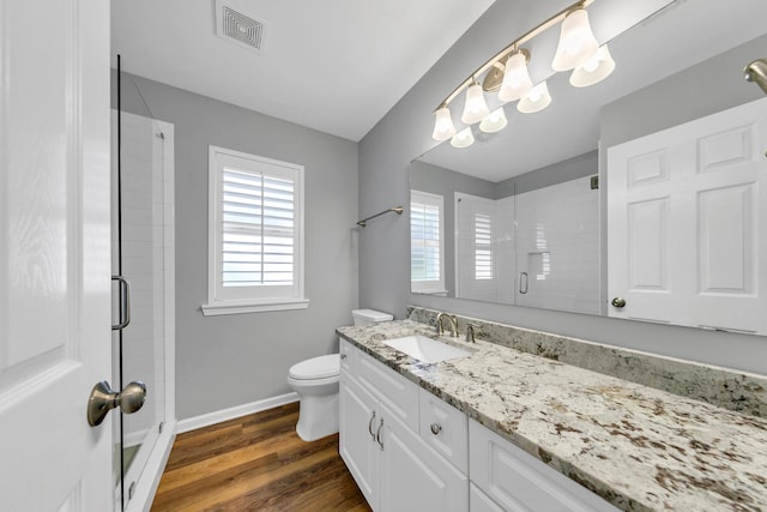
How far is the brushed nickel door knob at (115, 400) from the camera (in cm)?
48.7
